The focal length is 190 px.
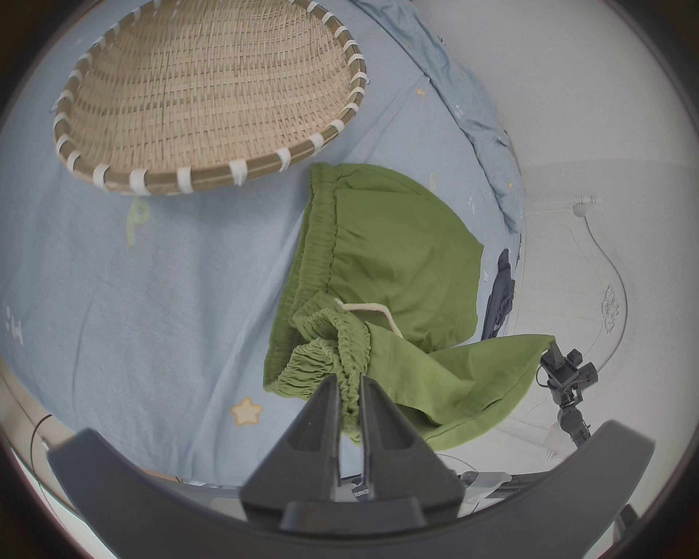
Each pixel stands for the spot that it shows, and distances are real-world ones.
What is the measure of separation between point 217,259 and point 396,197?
22.3 centimetres

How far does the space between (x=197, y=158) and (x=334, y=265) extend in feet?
0.521

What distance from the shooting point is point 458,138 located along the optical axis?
1.296ft

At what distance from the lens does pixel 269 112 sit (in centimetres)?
14.7

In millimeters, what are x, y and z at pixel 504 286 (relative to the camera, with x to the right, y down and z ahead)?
(621, 25, 628)

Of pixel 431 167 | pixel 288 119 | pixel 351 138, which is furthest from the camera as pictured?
pixel 431 167

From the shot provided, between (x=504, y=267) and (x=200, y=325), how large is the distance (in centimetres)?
86.2

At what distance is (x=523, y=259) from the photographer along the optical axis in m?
0.887

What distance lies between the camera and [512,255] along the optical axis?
778mm

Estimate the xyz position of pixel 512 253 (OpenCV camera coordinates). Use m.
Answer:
(0.828, -0.132, 0.770)

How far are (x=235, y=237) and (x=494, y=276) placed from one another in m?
0.767

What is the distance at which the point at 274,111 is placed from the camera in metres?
0.149

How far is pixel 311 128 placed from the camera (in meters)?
0.159

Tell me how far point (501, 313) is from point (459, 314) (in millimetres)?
495

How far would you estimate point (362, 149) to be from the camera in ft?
0.711

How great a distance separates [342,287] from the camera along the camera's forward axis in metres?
0.189

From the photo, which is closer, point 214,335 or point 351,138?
point 214,335

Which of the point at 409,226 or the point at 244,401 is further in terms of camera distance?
the point at 409,226

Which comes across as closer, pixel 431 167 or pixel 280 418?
pixel 280 418

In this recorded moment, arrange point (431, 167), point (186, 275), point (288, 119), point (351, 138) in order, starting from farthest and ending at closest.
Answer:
1. point (431, 167)
2. point (351, 138)
3. point (288, 119)
4. point (186, 275)

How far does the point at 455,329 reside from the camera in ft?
1.192

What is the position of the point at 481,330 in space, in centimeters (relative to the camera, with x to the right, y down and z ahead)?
(44.4, 16.9, 54.2)

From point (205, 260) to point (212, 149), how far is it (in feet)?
0.325
